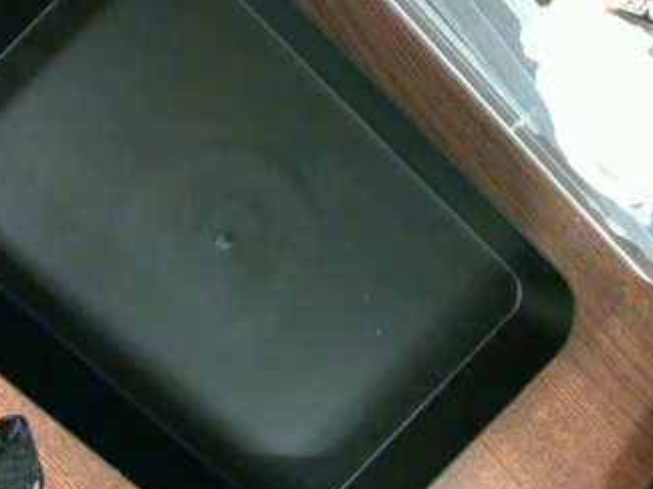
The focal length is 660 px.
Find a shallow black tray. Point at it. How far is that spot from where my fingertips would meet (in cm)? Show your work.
Where the fingertips would meet: pixel (356, 450), depth ≈ 9.5 cm
Shallow black tray: pixel (125, 174), depth ≈ 29.1 cm
Ahead = object depth - fingertip depth = 29.1 - 9.5 = 19.6 cm
Right of the fingertips ≈ -10.4 cm
Down from the fingertips ≈ -5.4 cm
Distance = sqrt(ahead^2 + right^2 + down^2) = sqrt(19.6^2 + (-10.4)^2 + (-5.4)^2) = 22.8 cm
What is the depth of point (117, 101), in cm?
28.8
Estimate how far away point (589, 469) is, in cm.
33.7
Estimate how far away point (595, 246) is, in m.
0.325
